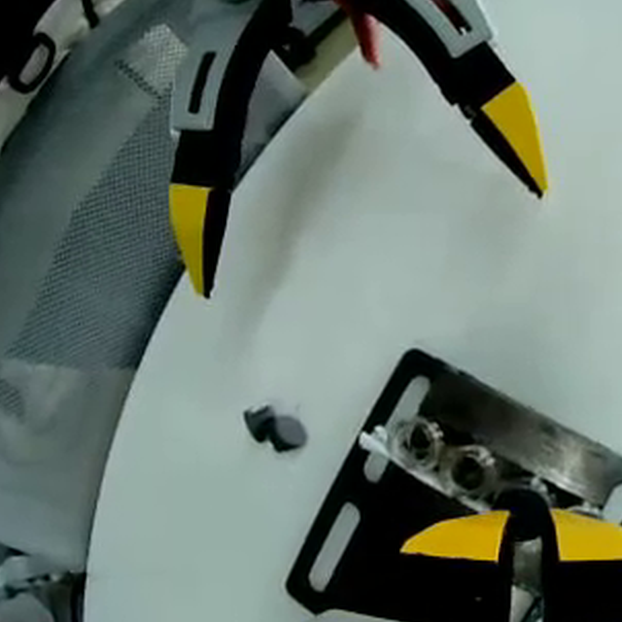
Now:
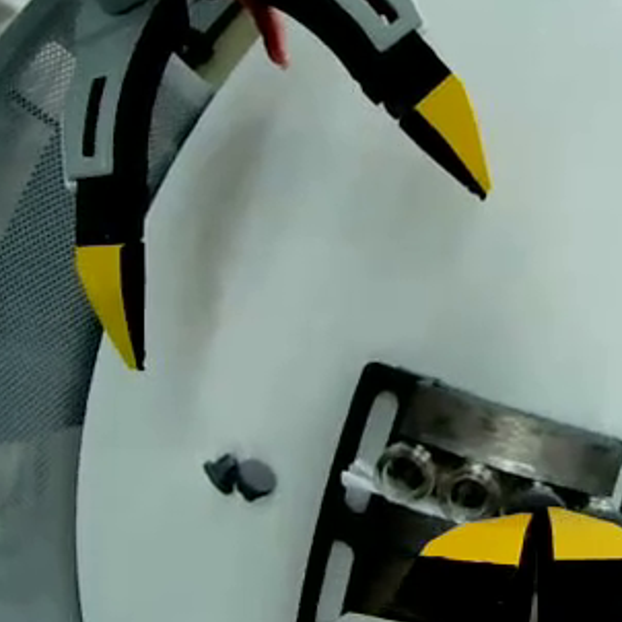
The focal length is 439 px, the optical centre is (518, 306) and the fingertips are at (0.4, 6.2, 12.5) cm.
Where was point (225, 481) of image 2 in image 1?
[260, 430]
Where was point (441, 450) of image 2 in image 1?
[454, 430]
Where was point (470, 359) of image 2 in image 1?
[503, 358]
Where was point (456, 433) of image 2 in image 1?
[472, 418]
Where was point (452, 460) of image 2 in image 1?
[462, 440]
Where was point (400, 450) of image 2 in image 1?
[417, 423]
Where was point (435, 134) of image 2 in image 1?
[498, 134]
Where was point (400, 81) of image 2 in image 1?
[470, 84]
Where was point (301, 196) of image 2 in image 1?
[376, 190]
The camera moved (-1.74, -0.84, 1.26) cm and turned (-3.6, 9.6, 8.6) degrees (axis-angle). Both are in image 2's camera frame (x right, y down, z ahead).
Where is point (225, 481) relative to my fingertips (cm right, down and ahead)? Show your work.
Same point in image 1: (260, 430)
Lens distortion: too large to triangulate
Depth: about 15.6 cm
Right of the camera: about -13.4 cm
Down from the camera: about 8.0 cm
From the fingertips = (right, down, depth) - fingertips = (-13.4, 8.0, 15.6) - (0.4, 6.2, 12.5) = (-13.8, 1.8, 3.1) cm
Is that point where the fingertips would close? no
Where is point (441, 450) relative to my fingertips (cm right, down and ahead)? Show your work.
Same point in image 1: (454, 430)
Lens distortion: small
With the camera's turn undone = (454, 430) rotated by (3.6, -9.6, -8.6) degrees = (396, 418)
Disparity in x = 396 - 441 = -45 px
Pixels from centre = 396 - 518 = -122 px
Depth = (focal length * move right - pixels from centre * move ahead) / disparity = (439 * (-1.74) - (-122) * 1.26) / (-45) = (-763.86 - (-153.72)) / (-45) = -610.14 / (-45) = 13.6 cm
Right of the camera: about -2.5 cm
Down from the camera: about 4.7 cm
From the fingertips = (right, down, depth) - fingertips = (-2.5, 4.7, 13.6) - (0.4, 6.2, 12.5) = (-2.9, -1.5, 1.1) cm
Is that point where the fingertips would close? maybe
